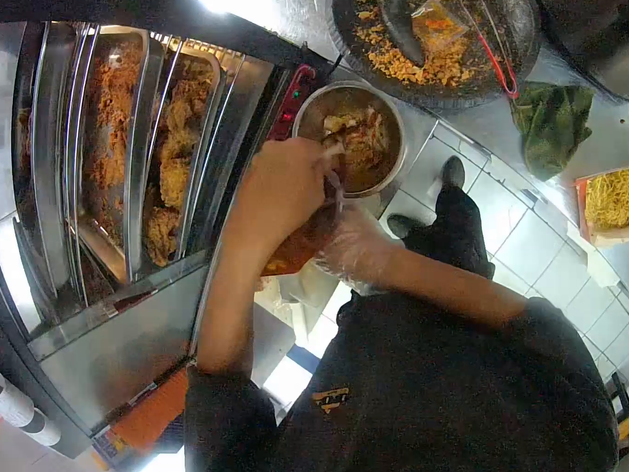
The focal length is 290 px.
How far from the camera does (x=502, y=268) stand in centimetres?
117.5

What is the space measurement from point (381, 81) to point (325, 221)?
0.24 meters

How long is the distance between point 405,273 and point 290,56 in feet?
1.13

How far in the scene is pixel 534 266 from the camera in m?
1.10

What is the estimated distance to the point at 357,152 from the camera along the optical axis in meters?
0.44

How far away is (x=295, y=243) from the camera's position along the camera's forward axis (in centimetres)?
29.3

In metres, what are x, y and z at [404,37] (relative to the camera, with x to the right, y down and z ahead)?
(0.133, -0.294, 0.335)

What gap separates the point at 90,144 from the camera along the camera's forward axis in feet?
1.25

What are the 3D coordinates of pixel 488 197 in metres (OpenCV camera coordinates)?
(0.774, -0.168, 1.102)

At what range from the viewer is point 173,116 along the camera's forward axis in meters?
0.34

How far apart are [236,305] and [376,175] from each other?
316 millimetres

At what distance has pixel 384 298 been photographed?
30.7cm

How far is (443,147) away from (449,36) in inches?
34.95

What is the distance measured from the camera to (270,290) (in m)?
0.66

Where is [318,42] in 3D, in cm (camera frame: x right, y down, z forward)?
(0.7, -36.2, 44.9)

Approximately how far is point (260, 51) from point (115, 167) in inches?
11.30

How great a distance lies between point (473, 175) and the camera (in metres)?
1.11
